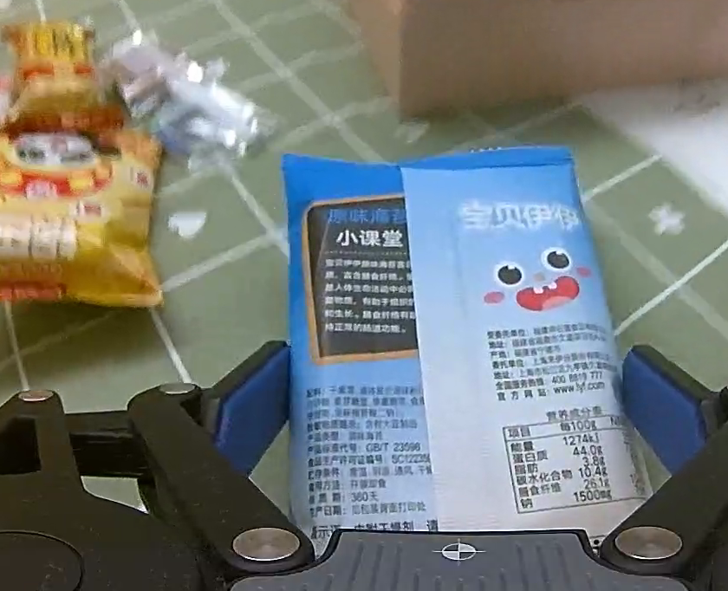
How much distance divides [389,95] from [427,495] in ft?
0.64

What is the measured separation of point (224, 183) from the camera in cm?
24.5

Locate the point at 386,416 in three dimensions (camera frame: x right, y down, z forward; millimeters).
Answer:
(4, 26, 136)

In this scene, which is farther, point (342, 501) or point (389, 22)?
point (389, 22)

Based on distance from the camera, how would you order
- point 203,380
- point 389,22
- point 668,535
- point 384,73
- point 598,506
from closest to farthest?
point 668,535 → point 598,506 → point 203,380 → point 389,22 → point 384,73

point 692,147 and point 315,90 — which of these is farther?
point 315,90

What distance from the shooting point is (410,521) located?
0.13 m

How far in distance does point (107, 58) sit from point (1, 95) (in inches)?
2.36

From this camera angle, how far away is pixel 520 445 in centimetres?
13.1

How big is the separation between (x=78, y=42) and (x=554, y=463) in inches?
10.98

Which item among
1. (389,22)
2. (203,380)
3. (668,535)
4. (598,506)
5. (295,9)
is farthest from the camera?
(295,9)

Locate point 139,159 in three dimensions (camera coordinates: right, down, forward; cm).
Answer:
(-9.0, -5.1, 24.3)

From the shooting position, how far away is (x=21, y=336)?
0.20 m

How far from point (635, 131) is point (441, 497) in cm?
20.0

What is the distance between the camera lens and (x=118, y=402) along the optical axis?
18.6cm

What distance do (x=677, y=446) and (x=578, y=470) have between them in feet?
0.09

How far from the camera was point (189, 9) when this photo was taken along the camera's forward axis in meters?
0.34

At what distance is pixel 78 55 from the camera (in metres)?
0.27

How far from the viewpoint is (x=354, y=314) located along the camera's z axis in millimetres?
149

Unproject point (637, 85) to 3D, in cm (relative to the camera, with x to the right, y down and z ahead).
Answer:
(13.1, -9.9, 28.0)

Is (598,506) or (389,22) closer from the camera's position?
(598,506)

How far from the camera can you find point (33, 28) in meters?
0.27
